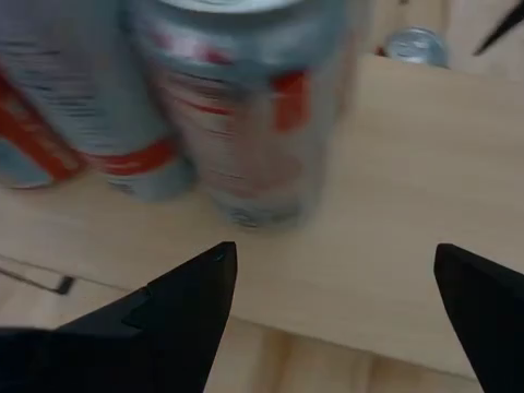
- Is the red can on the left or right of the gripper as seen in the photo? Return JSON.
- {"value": "left"}
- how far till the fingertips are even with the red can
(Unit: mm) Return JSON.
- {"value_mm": 57}
